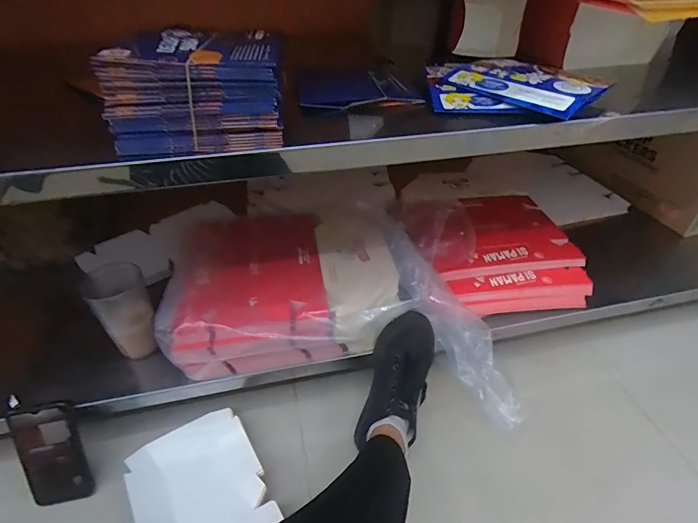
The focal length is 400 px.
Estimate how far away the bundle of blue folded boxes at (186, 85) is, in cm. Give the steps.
Edge pixels: (100, 89), (281, 89)
Real span across the view ≈ 19.6 cm
Span in pixels = 281 - 100 = 181 px
Distance = focal length × real span / span in pixels = 400 × 19.6 / 181 = 43.3 cm
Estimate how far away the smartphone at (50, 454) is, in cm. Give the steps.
Edge pixels: (37, 406), (65, 502)
Real span across the view ≈ 15.2 cm
Span in pixels = √((65 - 37)² + (502 - 406)²) = 100 px
Distance = focal length × real span / span in pixels = 400 × 15.2 / 100 = 60.8 cm
